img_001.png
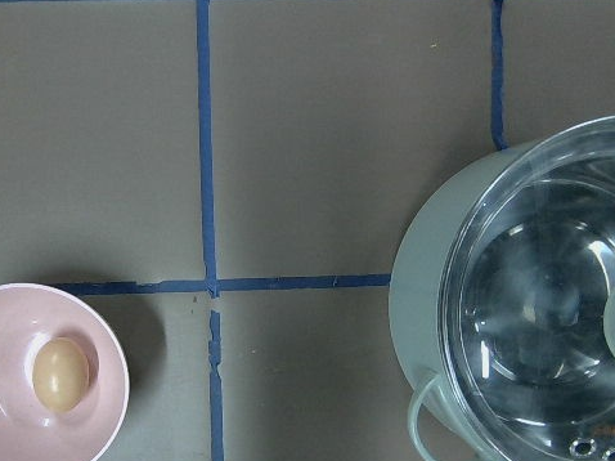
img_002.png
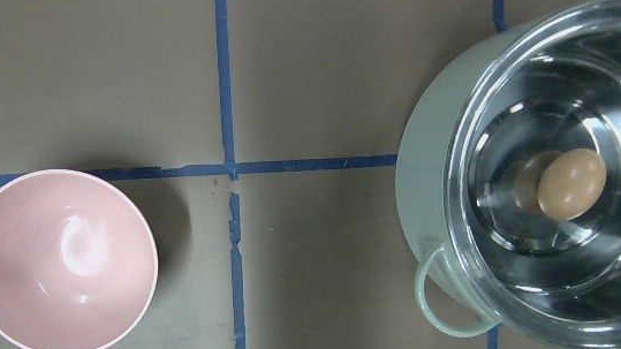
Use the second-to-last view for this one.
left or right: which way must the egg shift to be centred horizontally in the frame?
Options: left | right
right
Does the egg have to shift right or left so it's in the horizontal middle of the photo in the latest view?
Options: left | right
left
